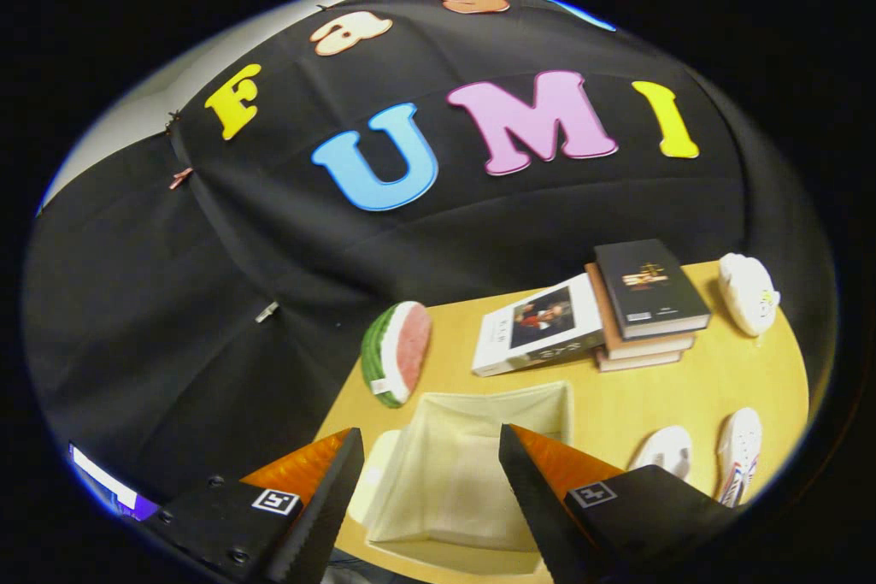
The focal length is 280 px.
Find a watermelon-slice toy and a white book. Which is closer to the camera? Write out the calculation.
Watermelon-slice toy: pixel (396, 352), depth ≈ 60.9 cm
White book: pixel (539, 333), depth ≈ 48.7 cm
Depths: 48.7 < 60.9
Closer: white book
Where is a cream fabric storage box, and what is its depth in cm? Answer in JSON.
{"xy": [467, 466], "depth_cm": 40.2}
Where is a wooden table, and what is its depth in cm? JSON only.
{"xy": [646, 403], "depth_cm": 34.9}
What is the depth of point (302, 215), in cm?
79.5
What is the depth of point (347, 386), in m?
0.774
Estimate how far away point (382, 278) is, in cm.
91.7
